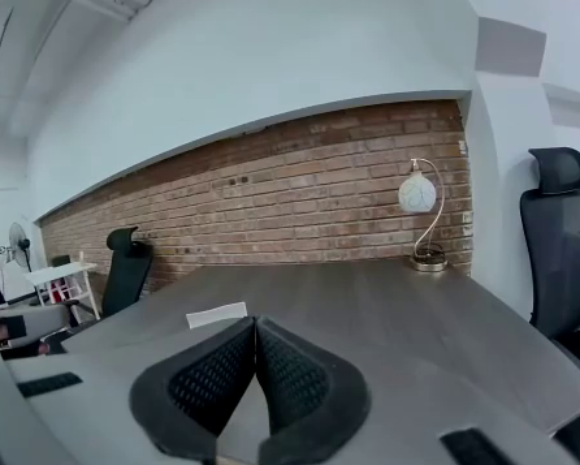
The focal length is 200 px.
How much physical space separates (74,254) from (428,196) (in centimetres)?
340.2

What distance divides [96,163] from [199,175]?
0.998 meters

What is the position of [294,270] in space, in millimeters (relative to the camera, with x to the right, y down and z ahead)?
(22, 170, 879)

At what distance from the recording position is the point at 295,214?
3.029ft

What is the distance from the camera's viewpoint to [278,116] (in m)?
0.741

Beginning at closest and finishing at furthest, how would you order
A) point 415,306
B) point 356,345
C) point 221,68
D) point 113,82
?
point 356,345 → point 415,306 → point 221,68 → point 113,82

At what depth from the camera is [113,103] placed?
2.965ft

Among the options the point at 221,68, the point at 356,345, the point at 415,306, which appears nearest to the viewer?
the point at 356,345

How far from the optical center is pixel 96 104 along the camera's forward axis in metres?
0.948

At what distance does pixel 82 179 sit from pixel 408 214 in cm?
237.5

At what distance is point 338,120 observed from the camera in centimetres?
80.4

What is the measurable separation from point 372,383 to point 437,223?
778 millimetres

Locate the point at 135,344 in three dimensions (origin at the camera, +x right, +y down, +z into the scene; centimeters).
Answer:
(-38.8, 29.9, 37.5)

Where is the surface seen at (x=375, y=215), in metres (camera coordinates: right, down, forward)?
(0.377, -0.073, 0.850)

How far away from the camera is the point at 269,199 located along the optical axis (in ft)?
3.080

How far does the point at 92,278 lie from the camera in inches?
61.35

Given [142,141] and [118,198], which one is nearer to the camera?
[142,141]

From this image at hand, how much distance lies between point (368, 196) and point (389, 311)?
514 mm

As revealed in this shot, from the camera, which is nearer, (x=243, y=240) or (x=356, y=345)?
(x=356, y=345)

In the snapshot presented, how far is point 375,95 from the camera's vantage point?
63.3cm

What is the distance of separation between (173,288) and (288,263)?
21.82 inches

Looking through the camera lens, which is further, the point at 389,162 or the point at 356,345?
the point at 389,162

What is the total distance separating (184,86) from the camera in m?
0.773
